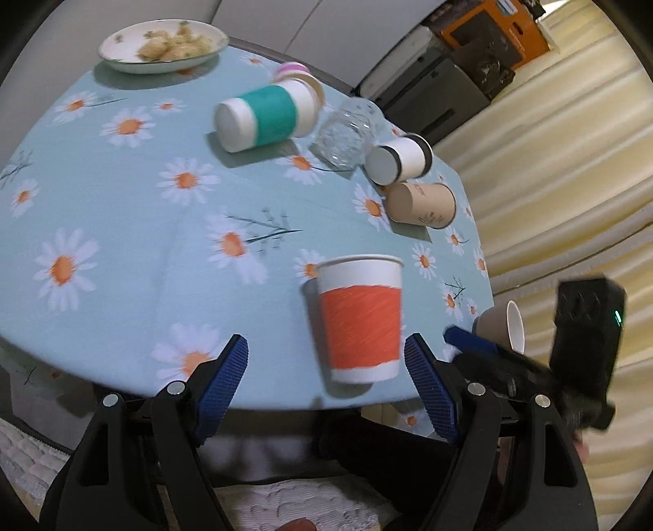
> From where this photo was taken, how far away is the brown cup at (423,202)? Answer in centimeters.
I'd estimate 28.8 cm.
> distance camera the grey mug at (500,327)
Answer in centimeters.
About 30.3 cm.
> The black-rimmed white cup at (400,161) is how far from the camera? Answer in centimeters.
It's 29.3 cm away.
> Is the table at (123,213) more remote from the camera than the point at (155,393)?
Yes
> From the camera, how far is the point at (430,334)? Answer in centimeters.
I'd estimate 29.3 cm.
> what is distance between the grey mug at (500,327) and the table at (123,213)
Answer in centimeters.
approx 46.4 cm
